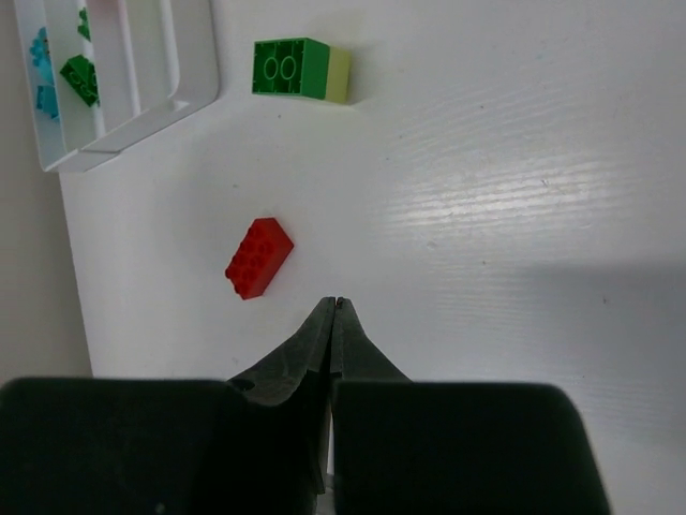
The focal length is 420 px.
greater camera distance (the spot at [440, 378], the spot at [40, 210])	The spot at [40, 210].
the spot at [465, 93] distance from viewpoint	0.22 m.
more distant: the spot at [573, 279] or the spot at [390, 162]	The spot at [390, 162].
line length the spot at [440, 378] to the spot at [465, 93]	0.16 m.
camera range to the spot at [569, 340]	0.21 m.
